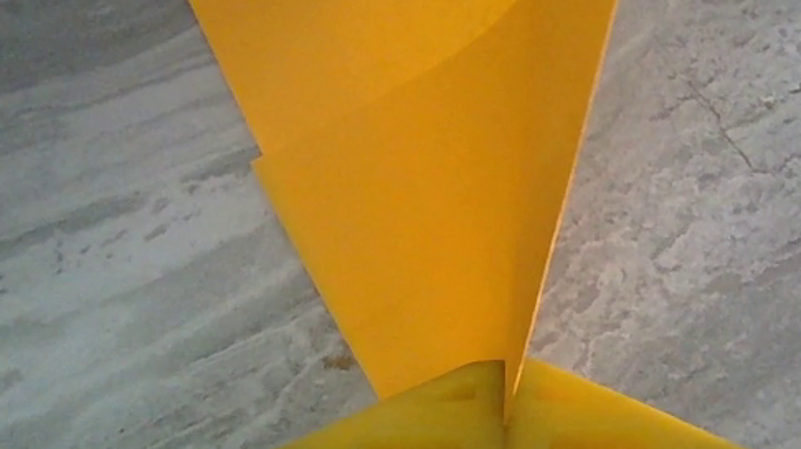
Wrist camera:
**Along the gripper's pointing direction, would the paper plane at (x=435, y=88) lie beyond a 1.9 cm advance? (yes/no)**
yes

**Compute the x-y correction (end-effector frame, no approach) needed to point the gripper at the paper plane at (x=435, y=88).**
1.1 cm left and 3.6 cm up, roughly.

